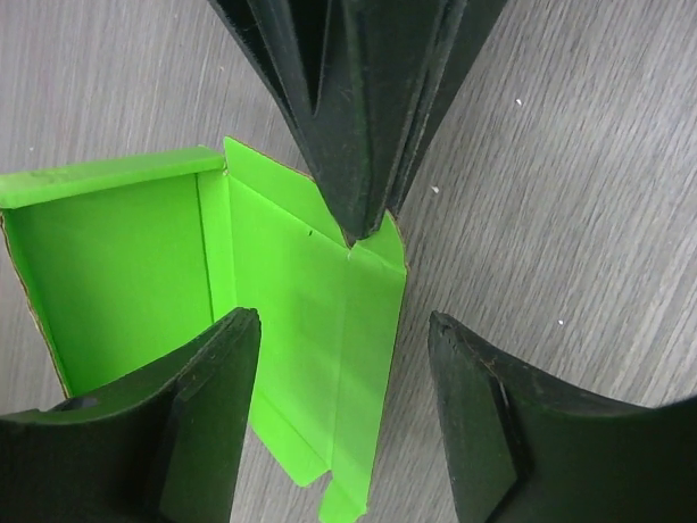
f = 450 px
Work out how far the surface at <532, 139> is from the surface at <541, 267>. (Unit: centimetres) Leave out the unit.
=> 5.3
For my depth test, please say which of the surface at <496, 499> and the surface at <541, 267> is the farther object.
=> surface at <541, 267>
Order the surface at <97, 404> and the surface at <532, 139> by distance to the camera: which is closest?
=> surface at <97, 404>
